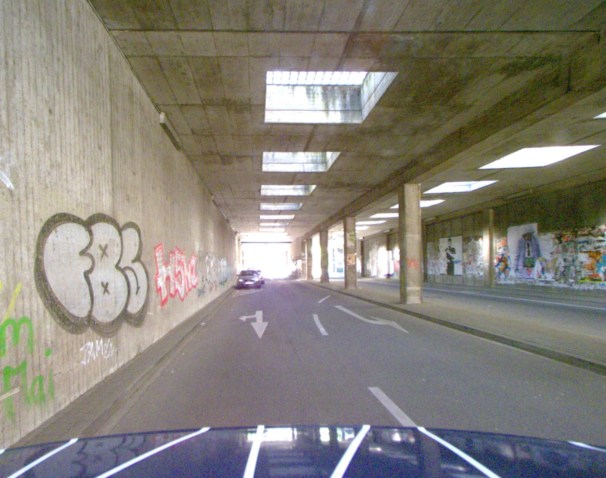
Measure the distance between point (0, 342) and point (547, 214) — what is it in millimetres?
19604

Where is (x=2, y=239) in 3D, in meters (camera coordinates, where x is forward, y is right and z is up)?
(2.29, -2.51, 0.01)

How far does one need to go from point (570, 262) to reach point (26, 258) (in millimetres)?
18595

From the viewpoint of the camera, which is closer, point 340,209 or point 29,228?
point 29,228

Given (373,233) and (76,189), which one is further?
(373,233)

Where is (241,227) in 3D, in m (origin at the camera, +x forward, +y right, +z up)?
(26.05, -5.44, 0.95)

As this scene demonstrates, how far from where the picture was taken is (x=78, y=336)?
323 cm

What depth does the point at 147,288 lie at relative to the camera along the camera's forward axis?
5.51 metres

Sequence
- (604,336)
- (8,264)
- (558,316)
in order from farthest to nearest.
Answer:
(558,316)
(604,336)
(8,264)

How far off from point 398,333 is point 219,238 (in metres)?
12.0

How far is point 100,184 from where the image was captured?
3.98 metres

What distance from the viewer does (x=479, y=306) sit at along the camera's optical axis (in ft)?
39.5

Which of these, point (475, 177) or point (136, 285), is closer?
point (136, 285)

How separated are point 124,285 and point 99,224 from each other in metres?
1.14

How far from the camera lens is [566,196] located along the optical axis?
15.3 m

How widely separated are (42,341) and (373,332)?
267 inches

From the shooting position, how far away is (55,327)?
2.81 meters

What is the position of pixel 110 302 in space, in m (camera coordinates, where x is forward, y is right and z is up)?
(4.04, -2.77, -0.90)

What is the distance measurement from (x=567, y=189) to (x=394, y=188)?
27.5ft

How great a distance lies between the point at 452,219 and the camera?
2300cm

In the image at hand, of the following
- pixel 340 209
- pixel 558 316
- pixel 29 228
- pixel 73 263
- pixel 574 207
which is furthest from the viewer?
pixel 340 209

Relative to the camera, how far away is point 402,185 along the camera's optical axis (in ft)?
37.5

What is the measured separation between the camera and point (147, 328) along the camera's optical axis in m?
5.42
